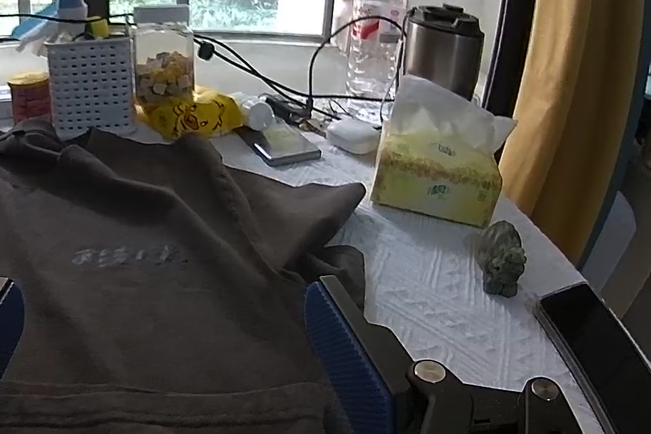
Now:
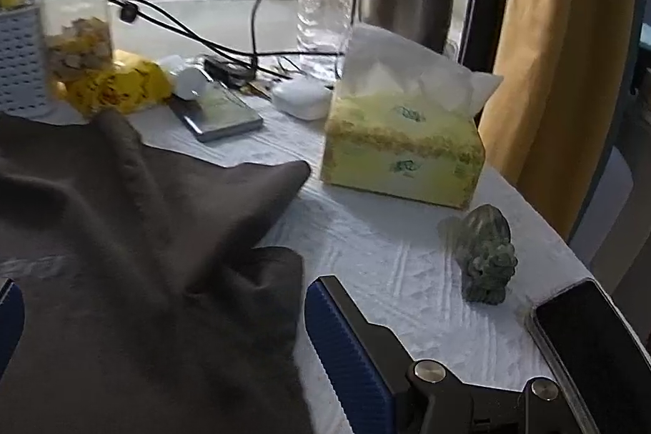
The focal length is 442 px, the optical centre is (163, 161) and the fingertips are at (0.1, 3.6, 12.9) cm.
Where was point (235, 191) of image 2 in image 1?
[308, 202]
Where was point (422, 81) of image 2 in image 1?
[454, 124]
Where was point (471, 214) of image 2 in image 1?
[490, 228]
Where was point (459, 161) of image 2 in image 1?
[482, 187]
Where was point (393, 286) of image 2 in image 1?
[430, 280]
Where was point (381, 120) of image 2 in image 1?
[421, 152]
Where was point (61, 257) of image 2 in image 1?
[168, 247]
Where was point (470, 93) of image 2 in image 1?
[492, 133]
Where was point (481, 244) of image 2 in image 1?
[498, 247]
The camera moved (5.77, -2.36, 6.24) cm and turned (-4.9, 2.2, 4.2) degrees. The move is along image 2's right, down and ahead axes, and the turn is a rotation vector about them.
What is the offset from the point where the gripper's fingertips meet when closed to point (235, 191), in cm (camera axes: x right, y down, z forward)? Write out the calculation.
In image 1: (308, 202)
Lens distortion: too large to triangulate
Depth by eye ≈ 28.5 cm
Right of the camera = (x - centre x) * depth / focal length = (235 - 163) * 28.5 / 442 = 4.6 cm
Down from the camera = (y - centre y) * depth / focal length = (191 - 161) * 28.5 / 442 = 1.9 cm
From the fingertips = (right, down, depth) - fingertips = (4.6, 1.9, 28.5) - (0.1, 3.6, 12.9) = (4.5, -1.7, 15.6) cm
Is that point where the fingertips would close? no
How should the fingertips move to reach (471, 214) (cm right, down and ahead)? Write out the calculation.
In image 1: (490, 228)
Lens distortion: large, but it has little effect on this depth
Without the rotation = (490, 228) rotated by (4.9, -2.2, -4.2) degrees = (465, 166)
Parallax in y = 166 - 214 = -48 px
Pixels from centre = 166 - 161 = 5 px
Depth = (focal length * move down - pixels from centre * move ahead) / parallax = (442 * (-2.36) - 5 * 6.24) / (-48) = (-1043.12 - 31.2) / (-48) = -1074.32 / (-48) = 22.4 cm
Right of the camera ≈ 19.1 cm
Down from the camera ≈ 3.2 cm
From the fingertips = (right, down, depth) - fingertips = (19.1, 3.2, 22.4) - (0.1, 3.6, 12.9) = (19.0, -0.4, 9.5) cm
Is that point where the fingertips would close? no
